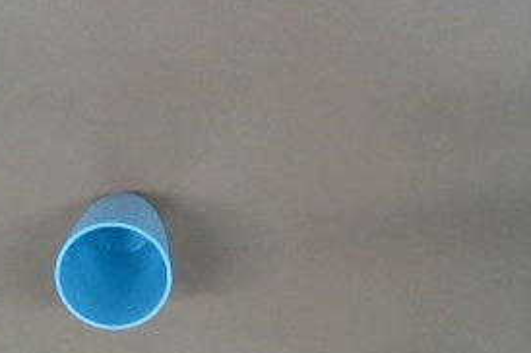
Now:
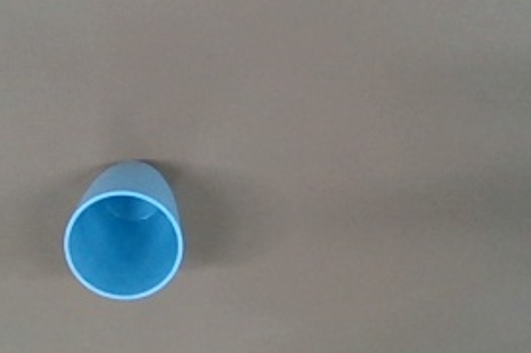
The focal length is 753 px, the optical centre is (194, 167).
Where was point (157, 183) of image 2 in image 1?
[147, 214]
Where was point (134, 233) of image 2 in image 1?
[125, 264]
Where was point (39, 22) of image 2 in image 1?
[30, 58]
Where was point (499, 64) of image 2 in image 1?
[480, 93]
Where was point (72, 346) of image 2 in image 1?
out of view
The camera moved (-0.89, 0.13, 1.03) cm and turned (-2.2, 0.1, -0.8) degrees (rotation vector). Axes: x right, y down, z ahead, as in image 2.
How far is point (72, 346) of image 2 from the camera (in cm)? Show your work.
In image 1: out of view, so can't triangulate
Depth ≈ 64.9 cm
